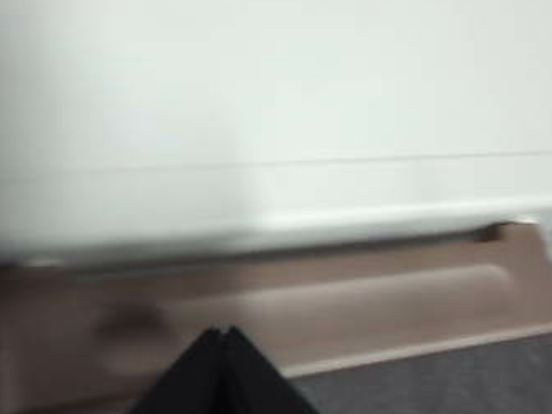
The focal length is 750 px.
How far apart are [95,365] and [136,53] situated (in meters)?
0.058

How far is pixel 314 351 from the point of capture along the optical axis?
14.9cm

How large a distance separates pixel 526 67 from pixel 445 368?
0.247m

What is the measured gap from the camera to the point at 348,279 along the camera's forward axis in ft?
0.520

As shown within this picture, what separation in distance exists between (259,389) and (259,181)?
49mm

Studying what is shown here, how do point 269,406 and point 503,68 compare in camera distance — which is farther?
point 503,68

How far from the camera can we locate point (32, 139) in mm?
127

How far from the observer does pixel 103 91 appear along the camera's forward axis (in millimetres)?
135

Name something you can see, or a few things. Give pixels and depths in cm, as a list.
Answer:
- beige bar handle (284, 317): 14.9 cm

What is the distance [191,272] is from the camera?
145mm

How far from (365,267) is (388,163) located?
0.074ft

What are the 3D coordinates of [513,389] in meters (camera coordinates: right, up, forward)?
(0.126, -0.098, 0.415)

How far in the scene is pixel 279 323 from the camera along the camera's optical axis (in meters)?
0.148

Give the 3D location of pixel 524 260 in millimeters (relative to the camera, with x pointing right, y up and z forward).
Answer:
(57, -12, 180)

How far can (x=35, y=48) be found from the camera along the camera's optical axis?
133 millimetres

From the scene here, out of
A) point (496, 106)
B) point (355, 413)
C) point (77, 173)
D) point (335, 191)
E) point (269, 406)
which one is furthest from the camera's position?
point (355, 413)

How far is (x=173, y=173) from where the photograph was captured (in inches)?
5.35
